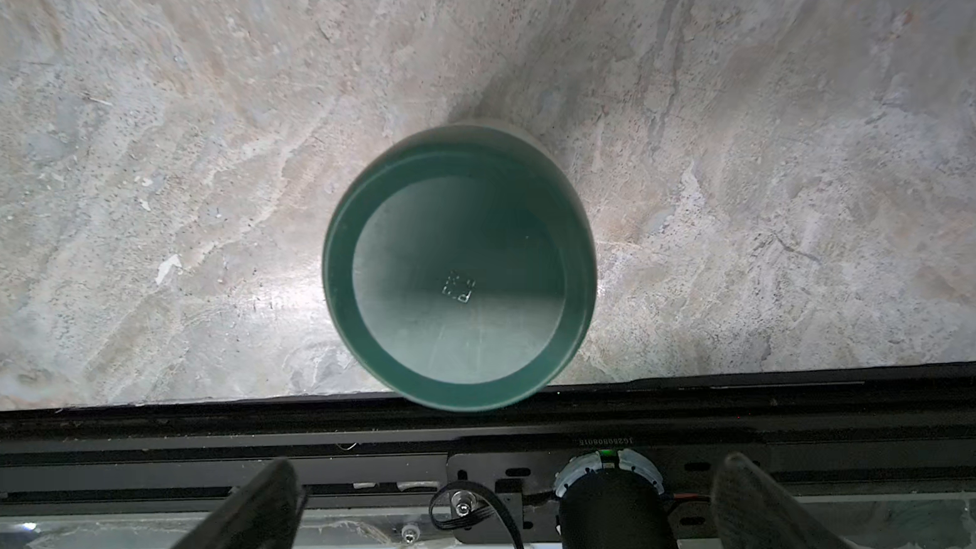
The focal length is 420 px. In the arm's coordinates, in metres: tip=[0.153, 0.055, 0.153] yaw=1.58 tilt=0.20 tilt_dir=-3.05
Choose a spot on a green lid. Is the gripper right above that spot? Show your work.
Green lid: pixel (459, 247)
Where the gripper would land: (501, 389)
Error right in the image ≈ -0.013 m
Error up in the image ≈ 0.041 m
Image right, in the arm's axes = (cos(yaw), sin(yaw)) = (cos(1.58), sin(1.58)) = (-0.009, 1.000)
Image up, in the arm's axes = (-sin(yaw), cos(yaw)) = (-1.000, -0.009)
Move = error right × image right + error up × image up = -0.013 × (-0.009, 1.000) + 0.041 × (-1.000, -0.009) = (-0.041, -0.013) m
Goal = tip + move = (0.153, 0.055) + (-0.041, -0.013) = (0.112, 0.042) m
Length of the move = √((-0.041)² + (-0.013)²) = 0.043 m
Lined up (within 0.02 m)? 0.043 ≥ 0.02, so no
